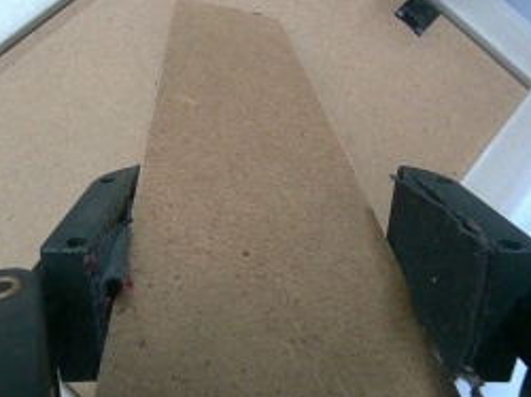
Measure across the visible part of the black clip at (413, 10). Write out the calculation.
Real size ~ 1.4 cm
Endpoints: (404, 2), (429, 24)
Size in the image = sqrt((429 - 404)**2 + (24 - 2)**2) = 33 px
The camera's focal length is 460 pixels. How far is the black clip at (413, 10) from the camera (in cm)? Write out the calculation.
Distance = focal length * real size / size in the image = 460 * 1.4 / 33 = 19.5 cm
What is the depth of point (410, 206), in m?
0.09
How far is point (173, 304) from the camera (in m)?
0.07
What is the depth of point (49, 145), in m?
0.14
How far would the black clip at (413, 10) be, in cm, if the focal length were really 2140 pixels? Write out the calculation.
Distance = focal length * real size / size in the image = 2140 * 1.4 / 33 = 90.8 cm
